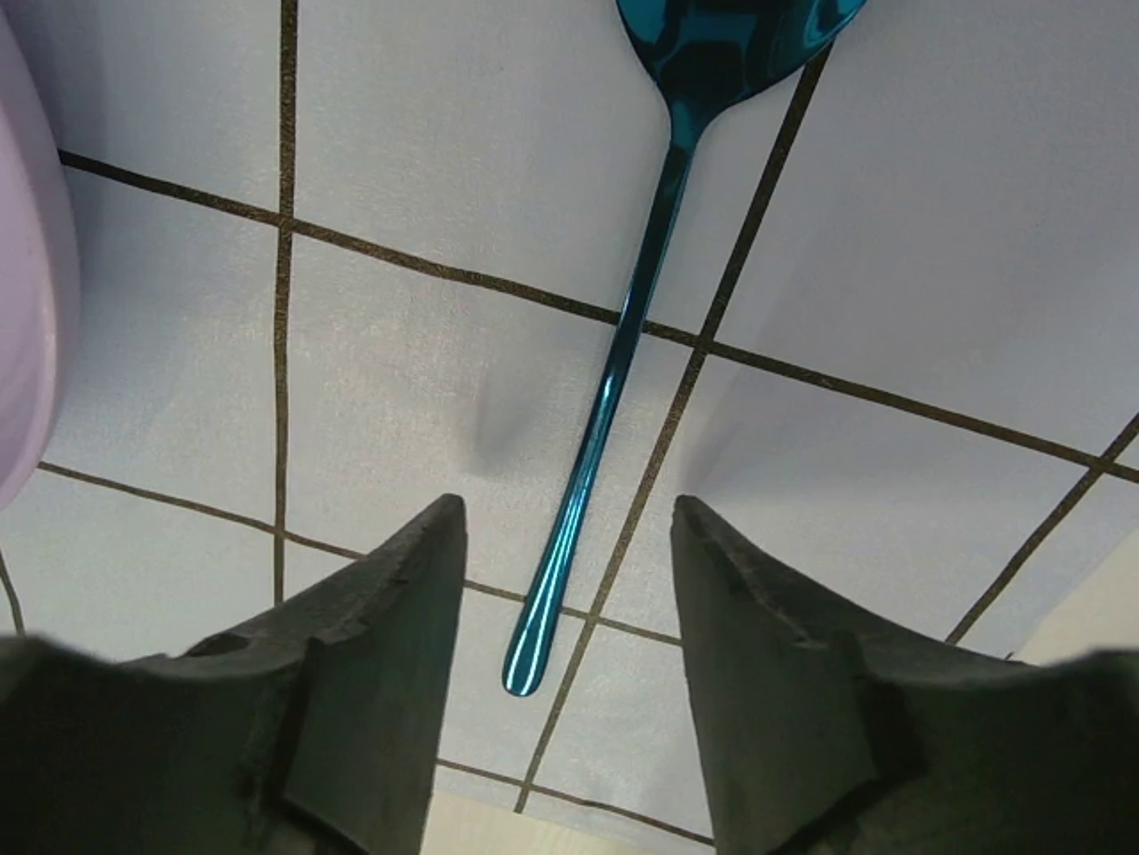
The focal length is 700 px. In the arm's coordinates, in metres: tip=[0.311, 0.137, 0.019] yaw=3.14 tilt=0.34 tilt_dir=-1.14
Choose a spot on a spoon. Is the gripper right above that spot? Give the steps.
Spoon: pixel (709, 54)
Going straight down, the gripper lands at: (570, 488)
Gap right in the image ≈ 0.021 m
Gap up in the image ≈ 0.086 m
Image right, in the arm's axes = (cos(yaw), sin(yaw)) = (cos(3.14), sin(3.14)) = (-1.000, 0.002)
Image up, in the arm's axes = (-sin(yaw), cos(yaw)) = (-0.002, -1.000)
Move = gap right × image right + gap up × image up = 0.021 × (-1.000, 0.002) + 0.086 × (-0.002, -1.000) = (-0.021, -0.086) m
Goal = tip + move = (0.311, 0.137) + (-0.021, -0.086) = (0.290, 0.051) m
Distance to move = √((-0.021)² + (-0.086)²) = 0.089 m
Lined up (within 0.02 m)? 0.089 ≥ 0.02, so no
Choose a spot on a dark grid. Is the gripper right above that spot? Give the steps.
Dark grid: pixel (1100, 464)
Going straight down, the gripper lands at: (570, 488)
Gap right in the image ≈ 0.106 m
Gap up in the image ≈ 0.016 m
Image right, in the arm's axes = (cos(yaw), sin(yaw)) = (cos(3.14), sin(3.14)) = (-1.000, 0.002)
Image up, in the arm's axes = (-sin(yaw), cos(yaw)) = (-0.002, -1.000)
Move = gap right × image right + gap up × image up = 0.106 × (-1.000, 0.002) + 0.016 × (-0.002, -1.000) = (-0.106, -0.016) m
Goal = tip + move = (0.311, 0.137) + (-0.106, -0.016) = (0.205, 0.121) m
Distance to move = √((-0.106)² + (-0.016)²) = 0.107 m
Lined up (within 0.02 m)? 0.107 ≥ 0.02, so no
